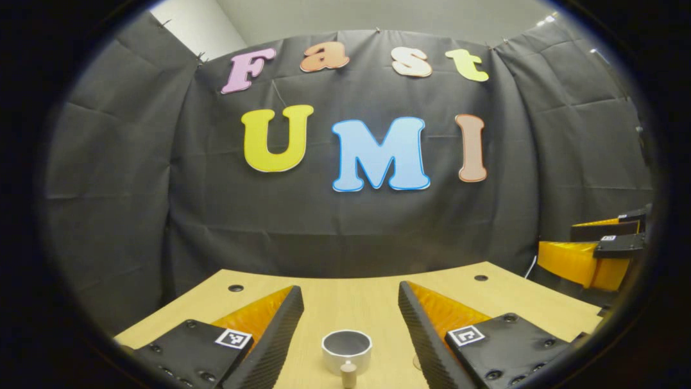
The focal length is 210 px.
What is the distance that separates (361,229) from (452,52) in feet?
3.457

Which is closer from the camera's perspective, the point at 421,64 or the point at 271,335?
the point at 271,335

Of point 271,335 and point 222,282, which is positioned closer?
point 271,335

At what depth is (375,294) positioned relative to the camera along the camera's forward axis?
0.575 m

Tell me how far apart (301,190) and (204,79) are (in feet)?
3.110

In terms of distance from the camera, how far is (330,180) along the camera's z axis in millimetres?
756

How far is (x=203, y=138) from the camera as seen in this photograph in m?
0.763

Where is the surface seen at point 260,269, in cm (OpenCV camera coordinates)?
(-35.9, 35.7, 76.4)

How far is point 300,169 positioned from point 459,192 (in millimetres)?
630

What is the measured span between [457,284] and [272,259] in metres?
0.715

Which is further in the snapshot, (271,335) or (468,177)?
(468,177)

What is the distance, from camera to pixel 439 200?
0.748 meters

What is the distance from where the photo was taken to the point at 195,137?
76.3cm

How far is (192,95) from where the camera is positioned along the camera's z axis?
764 mm

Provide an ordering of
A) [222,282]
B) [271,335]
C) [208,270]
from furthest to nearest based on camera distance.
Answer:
[208,270] → [222,282] → [271,335]

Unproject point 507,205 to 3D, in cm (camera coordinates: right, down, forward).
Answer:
(69.7, 5.4, 68.0)

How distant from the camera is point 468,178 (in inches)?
27.97

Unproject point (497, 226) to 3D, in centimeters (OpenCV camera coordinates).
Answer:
(64.6, 15.3, 69.0)

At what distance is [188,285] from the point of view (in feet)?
2.501

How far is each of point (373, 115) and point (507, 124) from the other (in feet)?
2.068

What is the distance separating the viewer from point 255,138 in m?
0.762

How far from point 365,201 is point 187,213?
2.730 ft

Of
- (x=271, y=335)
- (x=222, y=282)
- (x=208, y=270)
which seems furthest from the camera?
(x=208, y=270)
